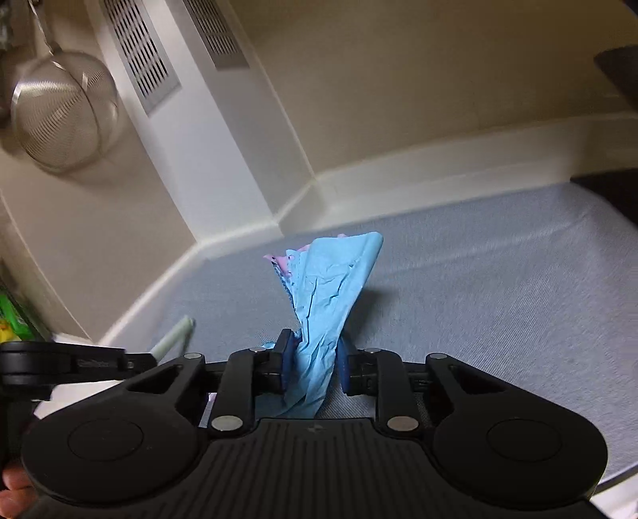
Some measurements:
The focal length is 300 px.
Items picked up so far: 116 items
Please determine how far apart the crumpled blue wrapper at (327, 288) and the point at (438, 405) are. Give it in cm.
=> 9.1 cm
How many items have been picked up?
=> 116 items
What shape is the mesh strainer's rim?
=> The strainer's rim is round.
Depth of the crumpled blue wrapper at (327, 288) from the viewer in cm?
=> 15.3 cm
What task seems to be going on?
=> Picking up a crumpled item
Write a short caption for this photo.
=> A black gripper holds a crumpled light blue item over a grey cloth-like surface.
